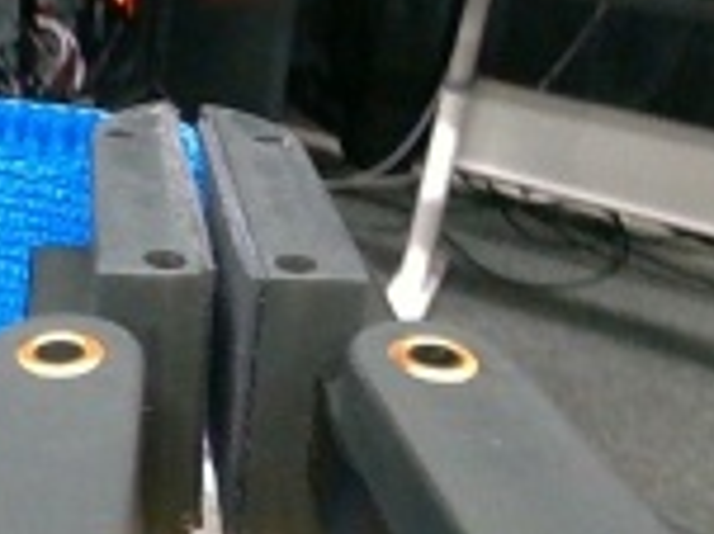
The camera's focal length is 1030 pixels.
Is the separation between the spot at (186, 366) and the camera under 6.4 in? True or false?
=> true
How much is the distance from the spot at (342, 385) to the spot at (177, 205) (inches)? Roughly is fine.
=> ~1 in
what depth is the spot at (427, 370) at
[inches] Roughly is fine.
=> ~3 in
Of the two, the spot at (229, 54) and the spot at (177, 205), which one is farther back?
=> the spot at (229, 54)
How much distance separates the camera from the spot at (357, 68) (inches)? Roughly is fine.
=> ~79 in
Tell me the distance from the camera to the spot at (342, 385). [inches] Roughly is fine.
=> ~3 in
